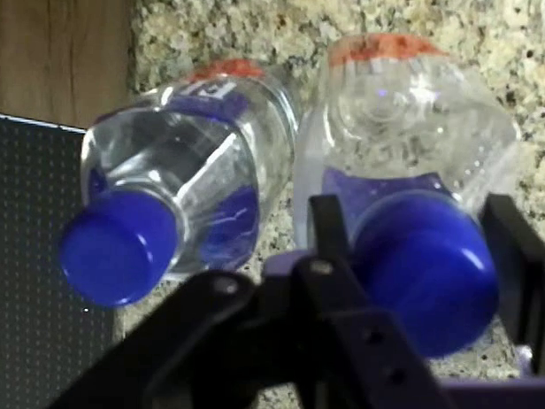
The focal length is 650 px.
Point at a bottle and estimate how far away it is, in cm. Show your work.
Pixel: (410, 134)
Endpoints: (295, 177), (480, 205)
Span in pixels = sqrt((480 - 295)^2 + (205 - 177)^2) = 187 px
Physical span: about 4.9 cm
Depth = focal length * physical span / span in pixels = 650 * 4.9 / 187 = 17.0 cm
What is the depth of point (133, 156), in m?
0.210
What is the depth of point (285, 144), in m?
0.282
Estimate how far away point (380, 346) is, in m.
0.096
